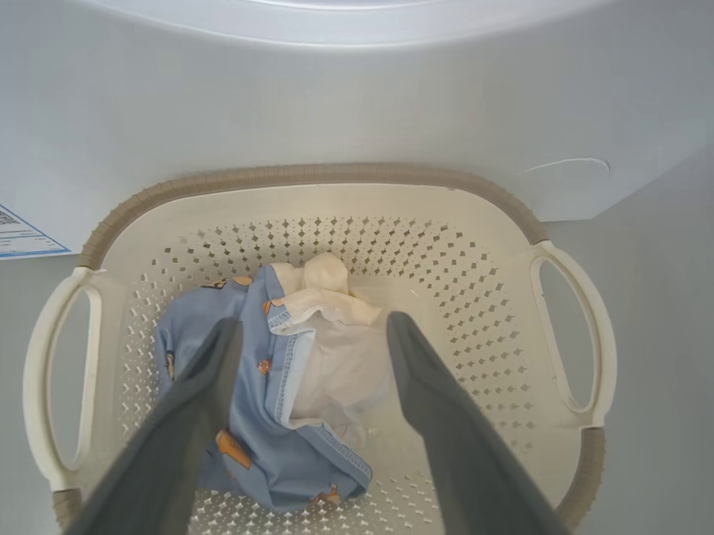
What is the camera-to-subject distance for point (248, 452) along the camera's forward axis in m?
0.222

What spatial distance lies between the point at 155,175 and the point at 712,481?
50.2 centimetres

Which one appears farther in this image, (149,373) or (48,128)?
(149,373)

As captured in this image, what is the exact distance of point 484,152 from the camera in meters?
0.268

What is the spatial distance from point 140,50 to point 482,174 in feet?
0.811

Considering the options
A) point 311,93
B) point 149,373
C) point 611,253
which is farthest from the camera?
point 611,253

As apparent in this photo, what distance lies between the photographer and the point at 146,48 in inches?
5.60

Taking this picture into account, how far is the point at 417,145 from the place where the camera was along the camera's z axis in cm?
24.5

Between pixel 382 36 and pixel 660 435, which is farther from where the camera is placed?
pixel 660 435

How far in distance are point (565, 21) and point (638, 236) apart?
0.314 m

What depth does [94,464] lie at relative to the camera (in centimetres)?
18.0

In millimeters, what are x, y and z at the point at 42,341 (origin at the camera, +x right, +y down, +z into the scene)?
(-156, 37, 164)

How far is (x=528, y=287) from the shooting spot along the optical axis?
24.6cm

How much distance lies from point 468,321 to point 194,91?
25.4cm

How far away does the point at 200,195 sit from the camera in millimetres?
234

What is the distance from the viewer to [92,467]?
17.7 cm

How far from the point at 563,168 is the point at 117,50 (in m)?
0.322

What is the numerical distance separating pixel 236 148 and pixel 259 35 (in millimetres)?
75

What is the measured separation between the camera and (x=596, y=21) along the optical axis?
0.568ft

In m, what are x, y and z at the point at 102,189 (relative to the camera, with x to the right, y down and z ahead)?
(-0.170, -0.052, 0.226)

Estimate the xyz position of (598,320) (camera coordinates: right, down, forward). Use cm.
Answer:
(12.9, 2.9, 20.5)

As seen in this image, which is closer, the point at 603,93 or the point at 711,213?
the point at 603,93

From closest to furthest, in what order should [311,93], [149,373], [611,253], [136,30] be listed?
[136,30] < [311,93] < [149,373] < [611,253]
